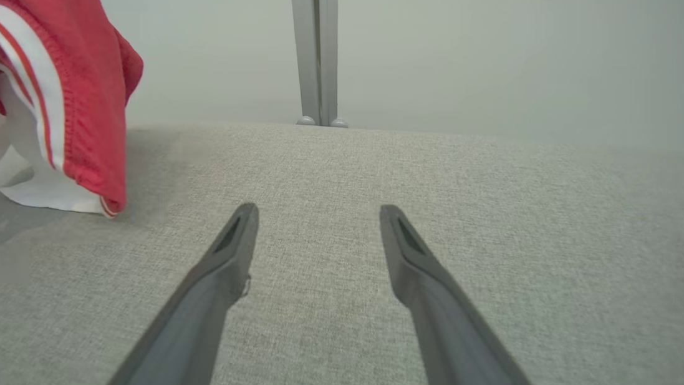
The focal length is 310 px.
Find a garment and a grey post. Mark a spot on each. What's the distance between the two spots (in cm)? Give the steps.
Garment: at (78, 88), depth ≈ 18.2 cm
Grey post: at (314, 44), depth ≈ 56.1 cm
Offset across the image ≈ 25.0 cm
Depth offset = 56.1 − 18.2 = 37.9 cm
Total distance = √(offset across the image² + depth offset²) = √(25.0² + 37.9²) = 45.4 cm
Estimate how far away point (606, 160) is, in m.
0.258
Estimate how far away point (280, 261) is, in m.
0.182
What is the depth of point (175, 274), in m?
0.180
